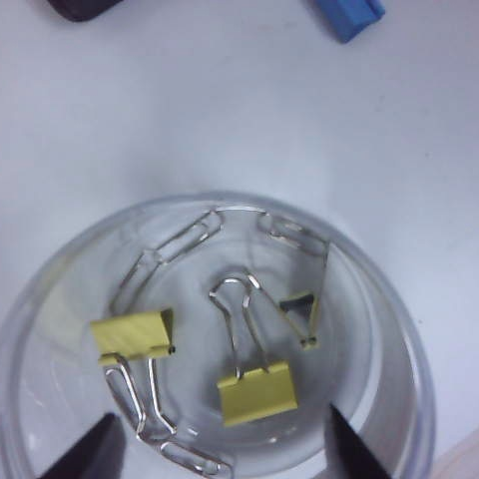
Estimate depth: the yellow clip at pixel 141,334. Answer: Its depth is about 0.152 m.
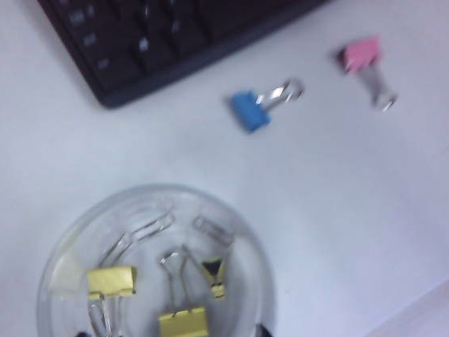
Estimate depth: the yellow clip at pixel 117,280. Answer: Its depth is about 0.203 m.
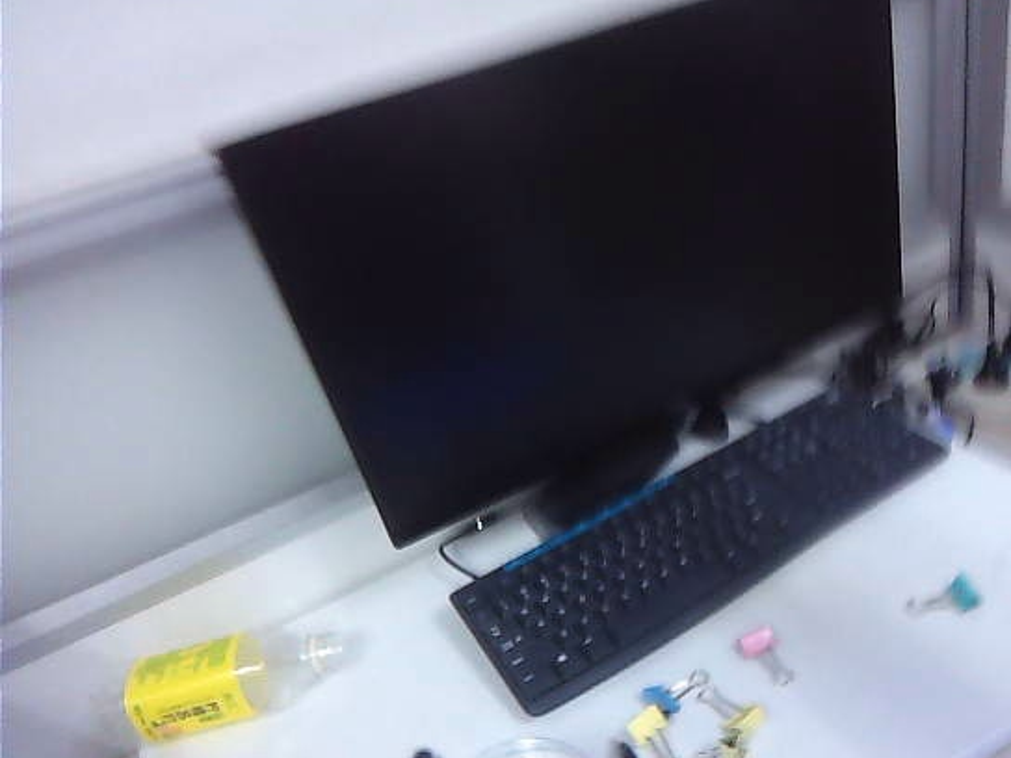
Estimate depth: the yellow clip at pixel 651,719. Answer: Its depth is about 0.581 m.
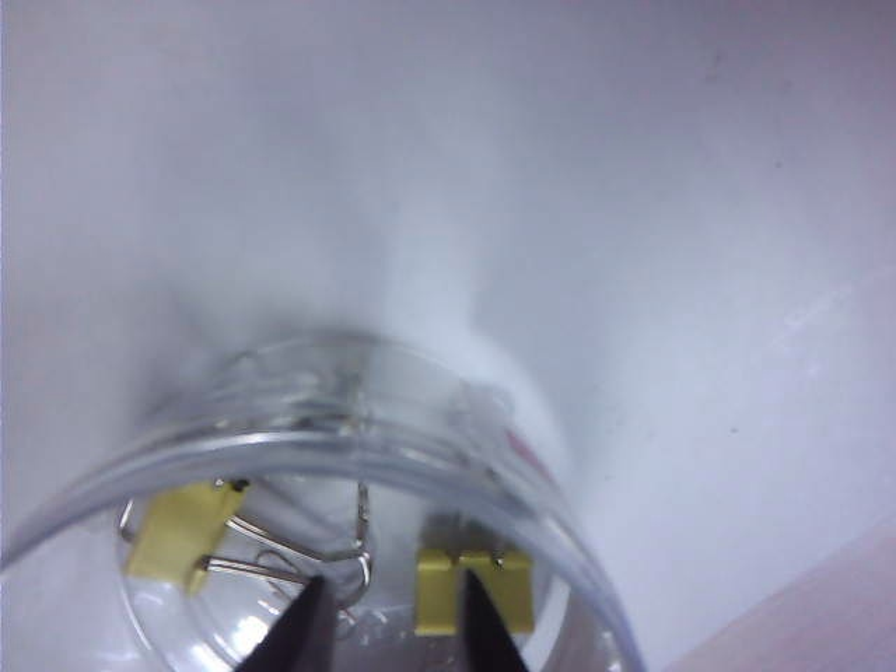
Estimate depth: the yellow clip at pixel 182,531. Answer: Its depth is about 0.132 m.
